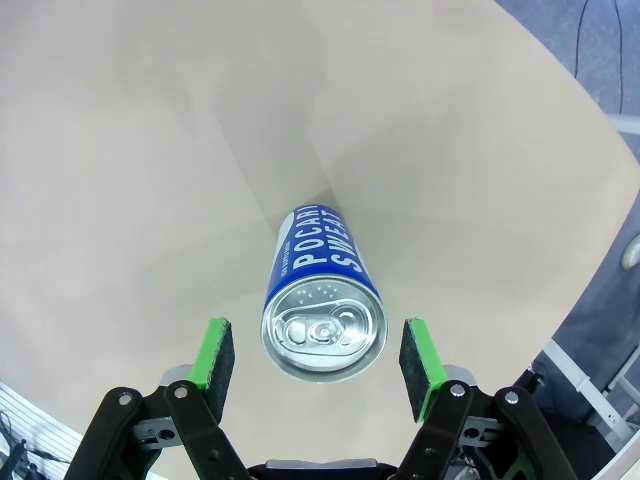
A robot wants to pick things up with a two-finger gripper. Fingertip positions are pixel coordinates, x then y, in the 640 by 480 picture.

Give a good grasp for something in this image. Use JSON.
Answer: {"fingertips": [[243, 311], [396, 290]]}

